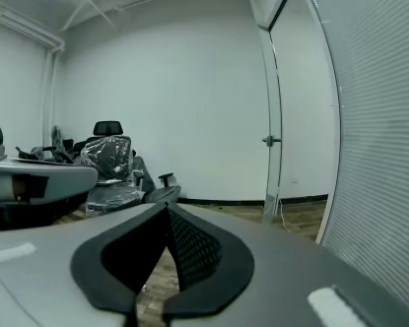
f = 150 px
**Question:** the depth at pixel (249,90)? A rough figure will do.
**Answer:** 162 centimeters

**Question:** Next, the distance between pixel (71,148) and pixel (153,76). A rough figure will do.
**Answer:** 179 centimeters

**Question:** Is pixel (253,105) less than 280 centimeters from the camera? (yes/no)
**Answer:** yes

